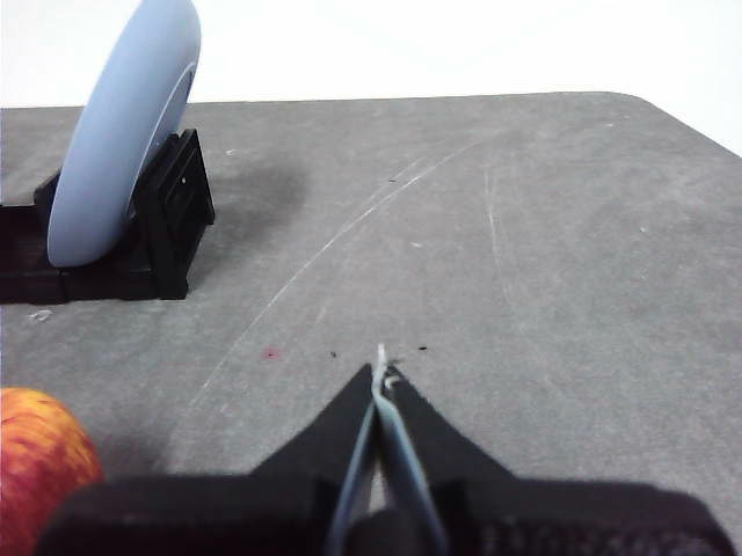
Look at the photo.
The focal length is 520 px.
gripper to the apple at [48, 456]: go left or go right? Left.
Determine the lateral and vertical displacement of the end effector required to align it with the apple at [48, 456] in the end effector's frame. Left by 11.7 cm; down by 5.4 cm.
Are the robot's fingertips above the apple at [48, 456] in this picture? Yes.
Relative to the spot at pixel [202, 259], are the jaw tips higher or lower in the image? Lower.
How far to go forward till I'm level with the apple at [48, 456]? 3.4 cm.
